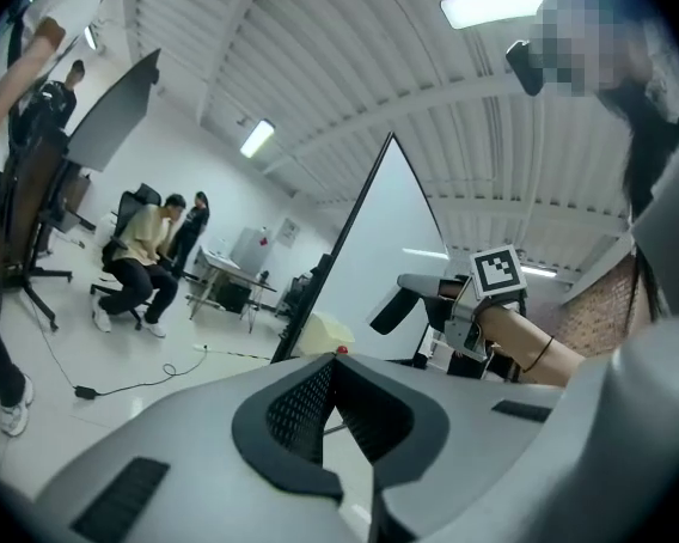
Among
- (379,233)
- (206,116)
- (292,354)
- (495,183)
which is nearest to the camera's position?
(292,354)

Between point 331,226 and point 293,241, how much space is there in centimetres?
119.3

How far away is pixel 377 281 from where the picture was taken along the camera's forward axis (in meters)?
0.707

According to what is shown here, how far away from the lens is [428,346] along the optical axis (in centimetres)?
234.3

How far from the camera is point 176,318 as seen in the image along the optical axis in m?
1.671

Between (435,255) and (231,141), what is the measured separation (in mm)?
4081

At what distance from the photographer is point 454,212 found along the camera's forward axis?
2.348m

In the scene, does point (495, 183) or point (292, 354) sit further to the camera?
point (495, 183)

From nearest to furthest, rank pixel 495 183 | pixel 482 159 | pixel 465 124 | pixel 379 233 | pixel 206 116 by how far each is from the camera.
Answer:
pixel 379 233 < pixel 465 124 < pixel 482 159 < pixel 495 183 < pixel 206 116

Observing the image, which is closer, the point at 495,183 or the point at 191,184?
the point at 495,183

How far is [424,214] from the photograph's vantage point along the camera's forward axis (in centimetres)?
90.1

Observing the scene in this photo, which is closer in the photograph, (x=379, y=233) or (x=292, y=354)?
(x=292, y=354)

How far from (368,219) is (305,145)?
8.483 ft

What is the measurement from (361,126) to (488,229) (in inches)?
98.82

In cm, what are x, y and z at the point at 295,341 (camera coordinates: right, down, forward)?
(-12.4, 20.1, 49.1)

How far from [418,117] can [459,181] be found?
3.284 ft

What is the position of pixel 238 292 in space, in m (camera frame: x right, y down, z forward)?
(-1.683, 0.362, 2.777)

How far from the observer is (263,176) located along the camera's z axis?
3462mm

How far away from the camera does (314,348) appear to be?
0.442 m

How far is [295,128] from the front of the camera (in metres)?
2.188

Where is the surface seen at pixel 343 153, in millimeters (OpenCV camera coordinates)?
(67, -1758, 2388)

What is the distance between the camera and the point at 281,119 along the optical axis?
6.768 feet

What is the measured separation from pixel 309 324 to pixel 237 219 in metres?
3.653
